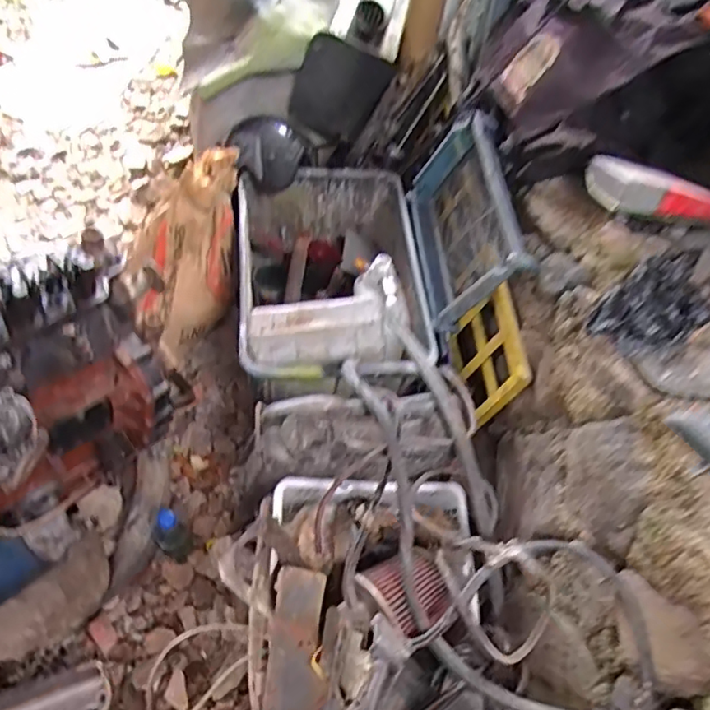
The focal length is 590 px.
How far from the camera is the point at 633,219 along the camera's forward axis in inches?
40.15

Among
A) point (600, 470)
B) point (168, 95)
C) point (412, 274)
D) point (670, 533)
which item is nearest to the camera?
point (670, 533)

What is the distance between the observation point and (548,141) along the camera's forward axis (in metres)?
1.157

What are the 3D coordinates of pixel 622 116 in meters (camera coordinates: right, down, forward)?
(0.503, -0.448, 1.115)

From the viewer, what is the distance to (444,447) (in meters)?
1.014

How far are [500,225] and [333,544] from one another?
0.705 meters

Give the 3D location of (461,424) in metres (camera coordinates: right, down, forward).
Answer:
(0.183, 0.118, 1.010)

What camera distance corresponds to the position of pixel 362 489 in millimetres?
1062

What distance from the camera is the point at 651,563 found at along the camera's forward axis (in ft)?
2.600

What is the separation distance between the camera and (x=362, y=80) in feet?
5.124

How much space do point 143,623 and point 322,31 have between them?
1395mm

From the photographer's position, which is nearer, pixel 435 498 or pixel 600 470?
pixel 600 470

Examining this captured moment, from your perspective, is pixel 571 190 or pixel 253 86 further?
pixel 253 86

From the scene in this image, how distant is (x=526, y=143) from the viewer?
1200 mm

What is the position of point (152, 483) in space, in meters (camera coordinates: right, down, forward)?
(-0.427, 0.271, 1.248)

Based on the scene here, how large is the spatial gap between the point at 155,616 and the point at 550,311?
3.257 ft

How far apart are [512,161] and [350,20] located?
62.1cm

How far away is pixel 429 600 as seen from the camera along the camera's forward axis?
0.902 m

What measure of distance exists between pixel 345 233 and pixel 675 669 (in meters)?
1.172

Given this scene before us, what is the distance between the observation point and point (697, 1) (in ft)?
3.656

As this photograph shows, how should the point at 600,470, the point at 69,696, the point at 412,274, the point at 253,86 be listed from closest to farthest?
the point at 600,470
the point at 69,696
the point at 412,274
the point at 253,86

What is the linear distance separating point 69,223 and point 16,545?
4.047 ft

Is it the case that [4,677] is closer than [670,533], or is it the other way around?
[670,533]
